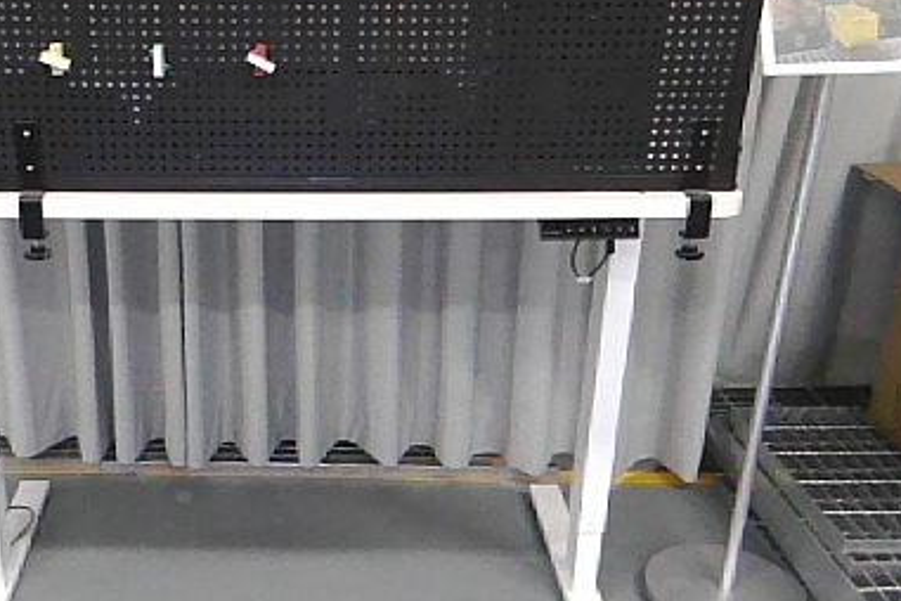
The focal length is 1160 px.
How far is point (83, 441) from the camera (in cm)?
247.0
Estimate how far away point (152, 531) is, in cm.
233.5
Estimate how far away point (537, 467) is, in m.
2.424
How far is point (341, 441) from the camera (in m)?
2.497
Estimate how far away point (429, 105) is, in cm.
148.0
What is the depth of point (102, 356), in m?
2.398
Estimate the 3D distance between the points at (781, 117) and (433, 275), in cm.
72.1
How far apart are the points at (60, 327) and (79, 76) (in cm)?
103.6
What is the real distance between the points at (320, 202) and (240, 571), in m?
0.902
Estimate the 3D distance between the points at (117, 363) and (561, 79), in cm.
120.5
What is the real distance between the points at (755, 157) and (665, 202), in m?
0.860
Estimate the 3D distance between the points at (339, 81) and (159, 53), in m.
0.226
